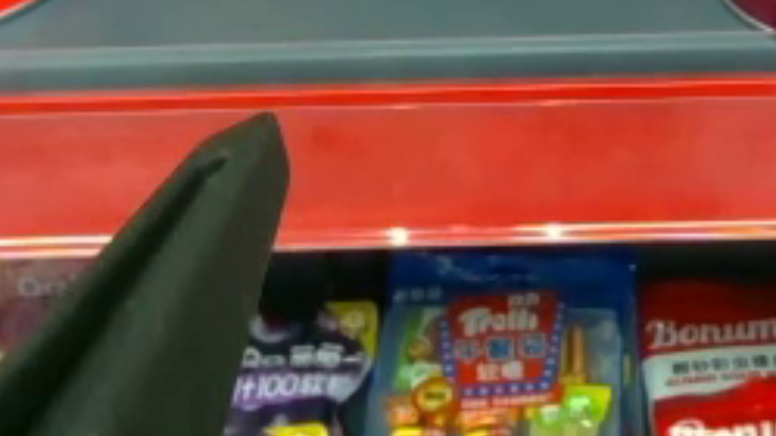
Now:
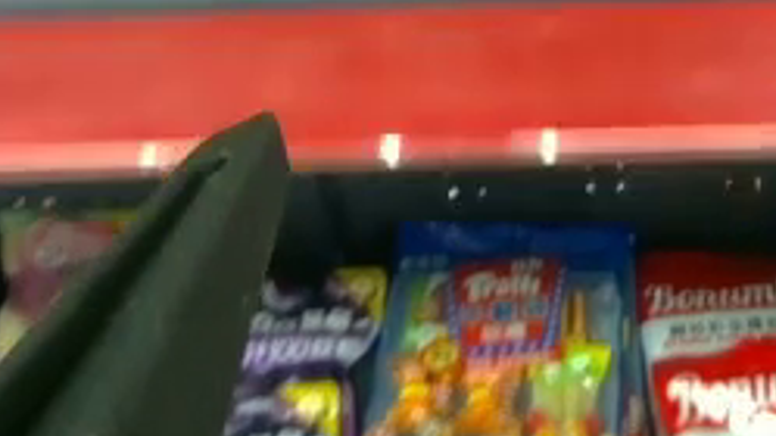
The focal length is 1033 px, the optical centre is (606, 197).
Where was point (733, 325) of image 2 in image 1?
[738, 362]
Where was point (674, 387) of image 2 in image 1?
[677, 432]
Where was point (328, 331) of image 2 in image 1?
[319, 367]
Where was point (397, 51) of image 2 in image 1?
[376, 129]
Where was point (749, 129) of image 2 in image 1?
[764, 215]
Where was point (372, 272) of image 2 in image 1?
[364, 306]
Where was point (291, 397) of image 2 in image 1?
out of view
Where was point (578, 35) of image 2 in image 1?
[575, 113]
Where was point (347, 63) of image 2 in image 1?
[321, 142]
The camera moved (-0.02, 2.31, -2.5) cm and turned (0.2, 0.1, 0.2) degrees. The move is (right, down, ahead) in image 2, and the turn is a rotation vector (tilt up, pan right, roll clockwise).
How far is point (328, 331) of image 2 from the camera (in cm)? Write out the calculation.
Match in image 1: (319, 367)
Lens distortion: small
Without the rotation = (319, 367) rotated by (-0.2, -0.1, -0.2) degrees = (317, 372)
Disparity in y = 372 − 331 = 41 px
Pixels from centre = 372 − 197 = 175 px
Depth = (focal length × move down − pixels from centre × move ahead) / disparity = (1033 × 2.31 − 175 × (-2.5)) / 41 = (2386.23 − (-437.5)) / 41 = 2823.73 / 41 = 68.9 cm
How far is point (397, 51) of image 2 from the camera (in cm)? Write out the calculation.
Match in image 1: (376, 129)
Lens distortion: small
Without the rotation = (376, 129) rotated by (-0.2, -0.1, -0.2) degrees = (374, 133)
Disparity in y = 133 − 51 = 82 px
Pixels from centre = 133 − 197 = -64 px
Depth = (focal length × move down − pixels from centre × move ahead) / disparity = (1033 × 2.31 − (-64) × (-2.5)) / 82 = (2386.23 − 160) / 82 = 2226.23 / 82 = 27.1 cm
